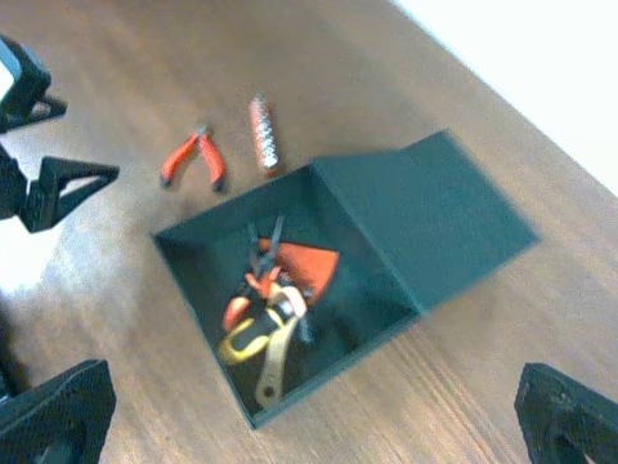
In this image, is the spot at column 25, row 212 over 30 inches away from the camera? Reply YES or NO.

NO

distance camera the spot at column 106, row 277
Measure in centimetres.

It's roughly 45.9 centimetres from the lens.

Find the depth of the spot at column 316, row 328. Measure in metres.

That's 0.456 metres.

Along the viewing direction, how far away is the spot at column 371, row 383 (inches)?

17.3 inches, roughly.

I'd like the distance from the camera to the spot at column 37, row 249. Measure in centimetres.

I'd estimate 46.5 centimetres.

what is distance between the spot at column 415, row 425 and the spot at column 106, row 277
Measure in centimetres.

~36.4 centimetres

